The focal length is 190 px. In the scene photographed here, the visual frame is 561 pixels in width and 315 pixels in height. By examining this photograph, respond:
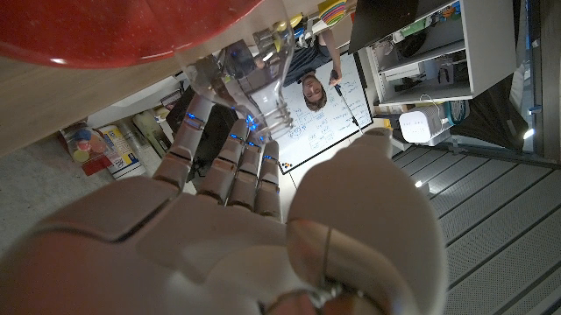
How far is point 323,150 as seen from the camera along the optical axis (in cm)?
213.3

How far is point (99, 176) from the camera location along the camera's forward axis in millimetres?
731

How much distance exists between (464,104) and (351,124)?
0.974 m

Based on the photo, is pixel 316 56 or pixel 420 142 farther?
pixel 420 142

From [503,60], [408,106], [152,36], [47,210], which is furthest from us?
[408,106]

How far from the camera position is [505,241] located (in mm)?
1270

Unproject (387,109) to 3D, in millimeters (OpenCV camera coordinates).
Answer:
(1266, -551, 2211)

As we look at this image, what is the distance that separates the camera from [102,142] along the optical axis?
588 millimetres

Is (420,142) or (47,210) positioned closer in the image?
(47,210)

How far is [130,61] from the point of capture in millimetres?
137

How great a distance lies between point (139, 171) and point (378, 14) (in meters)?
1.068

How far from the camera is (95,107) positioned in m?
0.340

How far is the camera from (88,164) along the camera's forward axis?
0.611 meters

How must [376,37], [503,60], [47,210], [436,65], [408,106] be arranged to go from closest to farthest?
[47,210]
[376,37]
[503,60]
[436,65]
[408,106]

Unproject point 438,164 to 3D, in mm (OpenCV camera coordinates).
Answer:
(1782, 20, 2135)

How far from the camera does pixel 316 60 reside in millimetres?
1550

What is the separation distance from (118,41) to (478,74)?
203.5 cm

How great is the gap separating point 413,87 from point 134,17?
99.35 inches

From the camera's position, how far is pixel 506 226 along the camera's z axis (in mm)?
1342

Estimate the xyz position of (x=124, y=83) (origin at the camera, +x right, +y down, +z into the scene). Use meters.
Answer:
(-0.243, -0.116, 0.309)

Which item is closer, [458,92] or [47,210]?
[47,210]

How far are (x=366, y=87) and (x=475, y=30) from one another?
2.905ft

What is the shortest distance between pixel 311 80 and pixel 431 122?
114.0 cm
